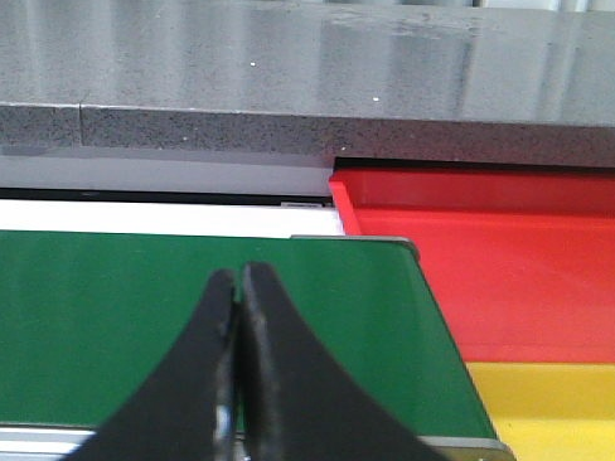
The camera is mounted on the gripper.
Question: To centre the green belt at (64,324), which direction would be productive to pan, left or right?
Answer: left

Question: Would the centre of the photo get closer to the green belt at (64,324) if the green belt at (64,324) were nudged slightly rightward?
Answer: yes

